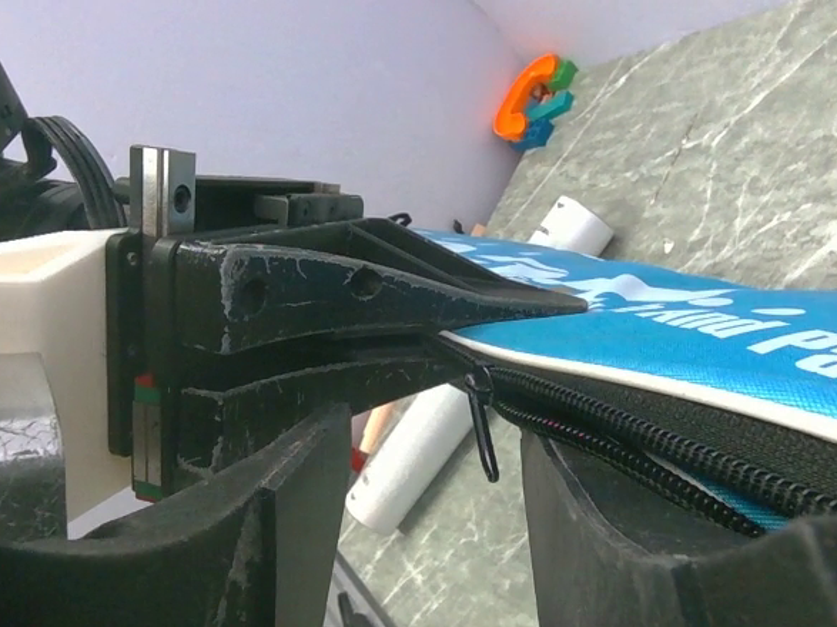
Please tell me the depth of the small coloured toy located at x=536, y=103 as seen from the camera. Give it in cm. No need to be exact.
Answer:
Approx. 85 centimeters.
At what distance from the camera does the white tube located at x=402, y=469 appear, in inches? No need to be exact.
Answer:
Approx. 25 inches.
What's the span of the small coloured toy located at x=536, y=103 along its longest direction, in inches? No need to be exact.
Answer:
Approx. 5 inches.
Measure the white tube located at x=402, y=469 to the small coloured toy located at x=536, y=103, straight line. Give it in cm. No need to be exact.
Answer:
Approx. 53 centimeters.
